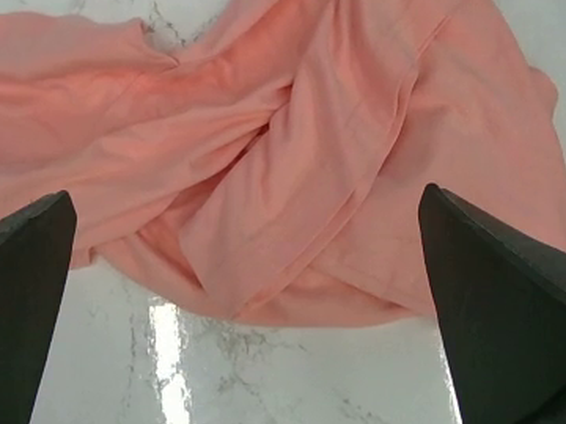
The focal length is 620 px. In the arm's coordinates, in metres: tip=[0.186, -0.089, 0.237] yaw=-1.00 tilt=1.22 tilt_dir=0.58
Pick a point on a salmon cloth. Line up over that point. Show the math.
Salmon cloth: pixel (247, 168)
Spot straight below the gripper: (257, 285)
Gap right in the image ~ -0.005 m
Gap up in the image ~ 0.066 m
Image right, in the arm's axes = (cos(yaw), sin(yaw)) = (cos(-1.00), sin(-1.00)) = (0.540, -0.841)
Image up, in the arm's axes = (-sin(yaw), cos(yaw)) = (0.841, 0.540)
Move = gap right * image right + gap up * image up = -0.005 * (0.540, -0.841) + 0.066 * (0.841, 0.540) = (0.053, 0.040) m
Goal = tip + move = (0.186, -0.089) + (0.053, 0.040) = (0.239, -0.049) m
Length of the move = sqrt(0.053**2 + 0.040**2) = 0.066 m
Already lined up (within 0.02 m)? 0.066 >= 0.02, so no
